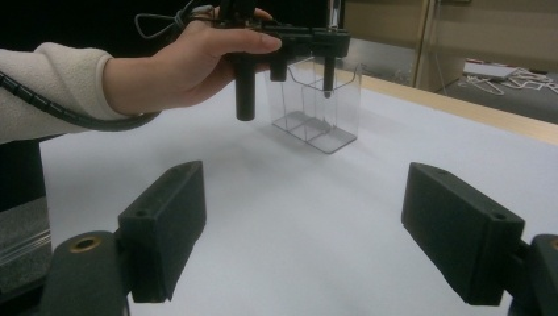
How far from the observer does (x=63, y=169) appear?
0.403 m

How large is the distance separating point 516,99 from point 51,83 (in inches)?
90.27

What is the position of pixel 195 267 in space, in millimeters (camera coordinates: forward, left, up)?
(253, 74, -98)

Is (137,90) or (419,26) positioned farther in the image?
(419,26)

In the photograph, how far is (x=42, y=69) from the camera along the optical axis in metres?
0.264

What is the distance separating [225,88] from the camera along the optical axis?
1.890 feet

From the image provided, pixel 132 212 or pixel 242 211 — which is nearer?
pixel 132 212

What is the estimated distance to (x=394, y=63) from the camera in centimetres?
236.9

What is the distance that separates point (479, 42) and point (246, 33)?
160.9 centimetres

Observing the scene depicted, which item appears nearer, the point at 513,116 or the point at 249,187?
the point at 249,187

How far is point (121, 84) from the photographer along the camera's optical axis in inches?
10.87

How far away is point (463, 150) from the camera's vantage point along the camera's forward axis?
34.4cm

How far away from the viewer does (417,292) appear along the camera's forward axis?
21.4cm

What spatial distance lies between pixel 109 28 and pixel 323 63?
66.1 cm

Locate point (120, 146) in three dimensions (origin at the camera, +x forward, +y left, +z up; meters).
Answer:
(0.436, 0.242, 0.017)

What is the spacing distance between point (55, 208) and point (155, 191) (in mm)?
352

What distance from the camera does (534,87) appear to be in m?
1.869
